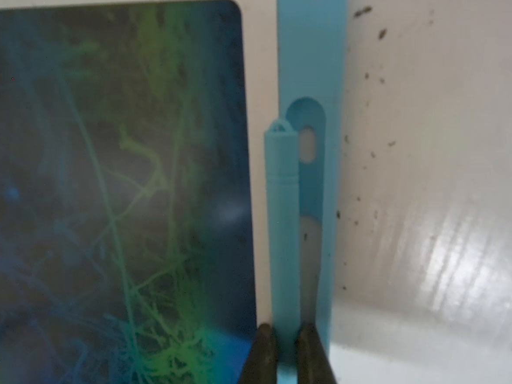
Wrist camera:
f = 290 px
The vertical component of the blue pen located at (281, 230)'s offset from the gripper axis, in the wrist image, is 3.7cm up.
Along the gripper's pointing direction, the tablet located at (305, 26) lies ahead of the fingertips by 1.6cm.
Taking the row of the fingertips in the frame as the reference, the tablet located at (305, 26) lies above it.
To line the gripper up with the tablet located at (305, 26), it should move 0.4cm to the right and 8.6cm up.
